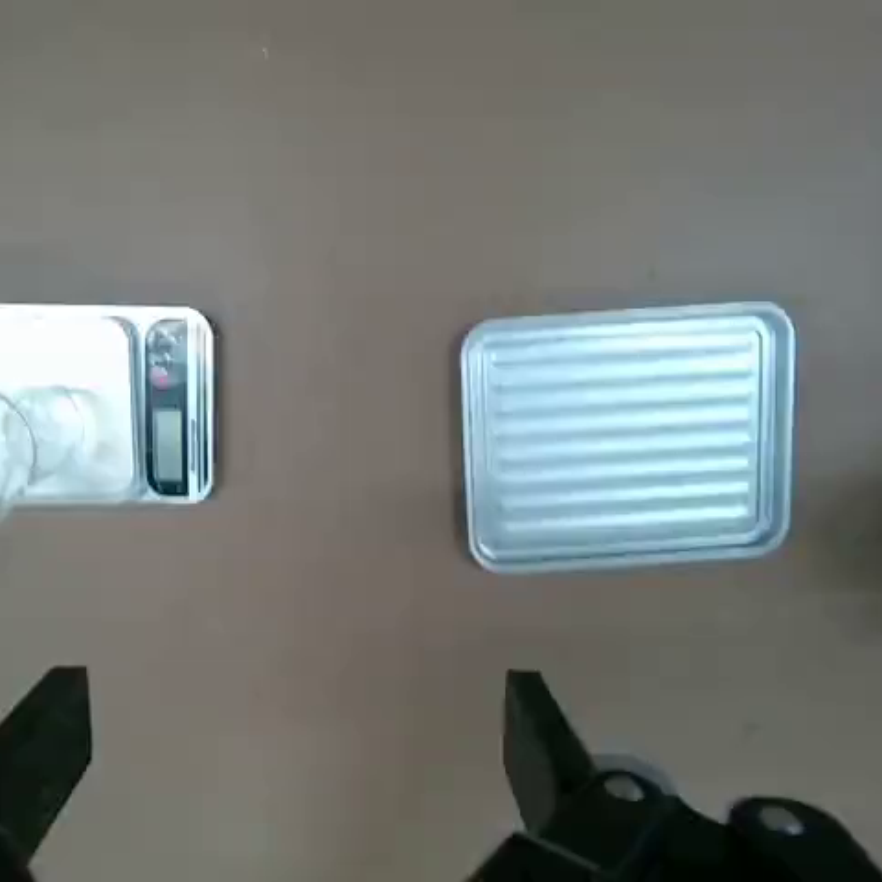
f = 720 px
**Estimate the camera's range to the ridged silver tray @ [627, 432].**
56.4 cm

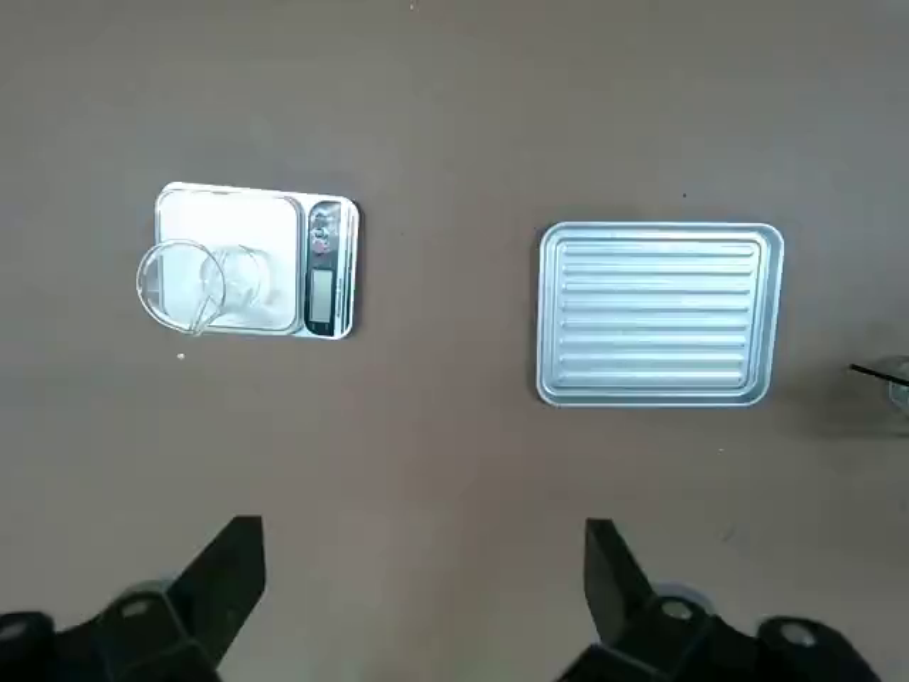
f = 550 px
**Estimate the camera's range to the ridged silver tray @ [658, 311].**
59.6 cm

